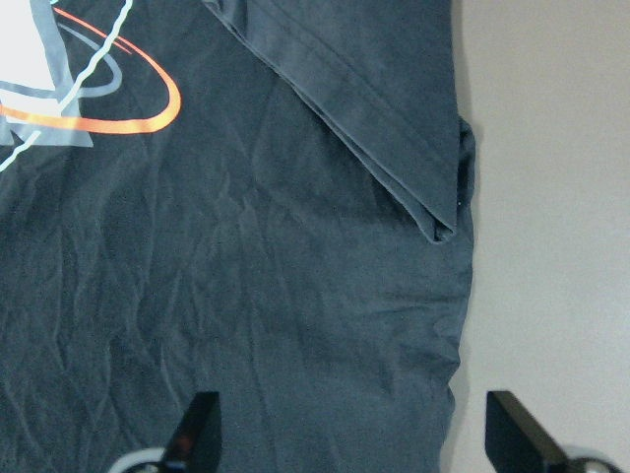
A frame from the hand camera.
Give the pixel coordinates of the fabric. column 247, row 297
